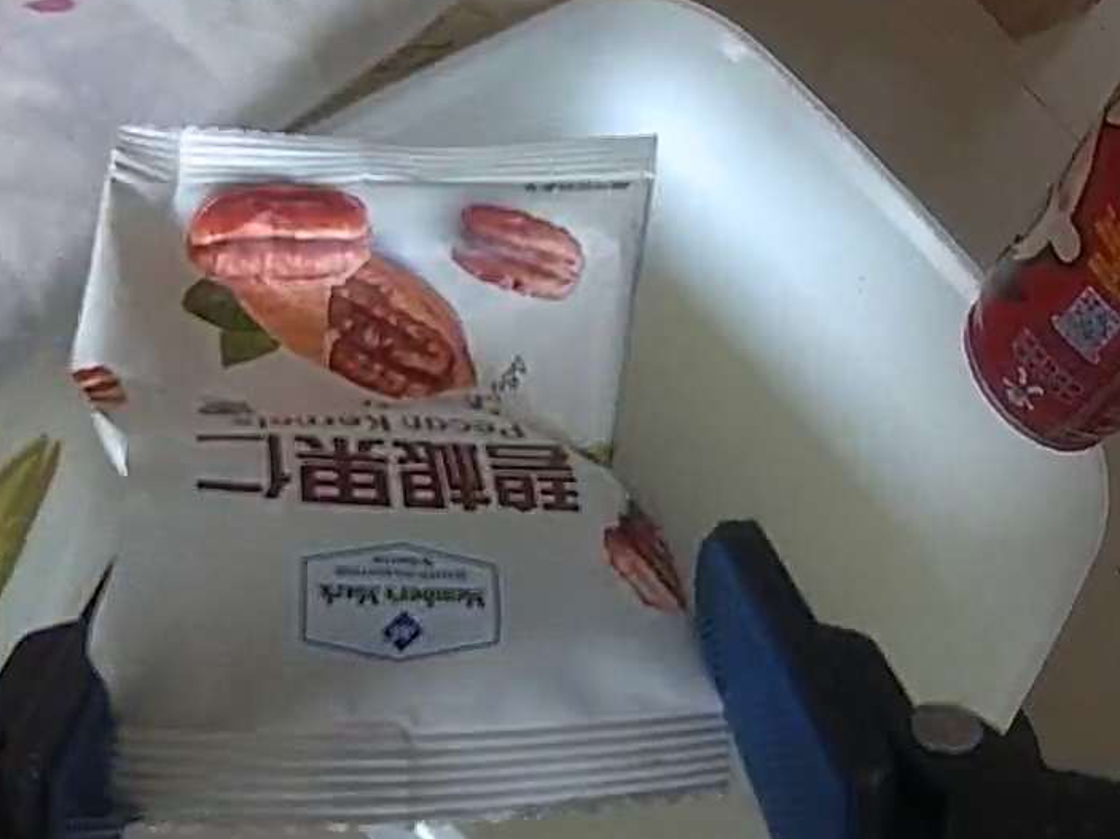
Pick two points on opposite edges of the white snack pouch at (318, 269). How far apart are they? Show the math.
True size ≈ 7.1 cm
Edge pixels: (96, 249), (632, 299)
Size in pixels = √((632 − 96)² + (299 − 249)²) = 538 px
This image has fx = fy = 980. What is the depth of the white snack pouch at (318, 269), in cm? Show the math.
Depth = focal length × true size ÷ size in pixels = 980 × 7.1 ÷ 538 = 12.9 cm
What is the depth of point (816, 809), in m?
0.071
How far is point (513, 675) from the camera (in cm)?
9.4
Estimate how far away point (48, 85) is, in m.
0.158
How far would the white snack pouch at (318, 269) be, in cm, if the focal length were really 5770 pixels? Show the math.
Depth = focal length × true size ÷ size in pixels = 5770 × 7.1 ÷ 538 = 76.1 cm
